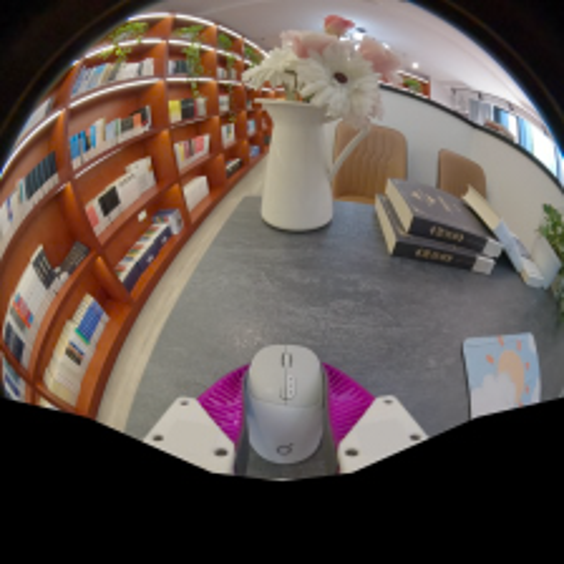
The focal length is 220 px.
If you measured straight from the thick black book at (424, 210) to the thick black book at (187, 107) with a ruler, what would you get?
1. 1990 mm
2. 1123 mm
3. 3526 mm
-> 1.
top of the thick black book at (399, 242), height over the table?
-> 33 mm.
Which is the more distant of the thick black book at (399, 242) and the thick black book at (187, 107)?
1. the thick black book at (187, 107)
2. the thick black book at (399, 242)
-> 1.
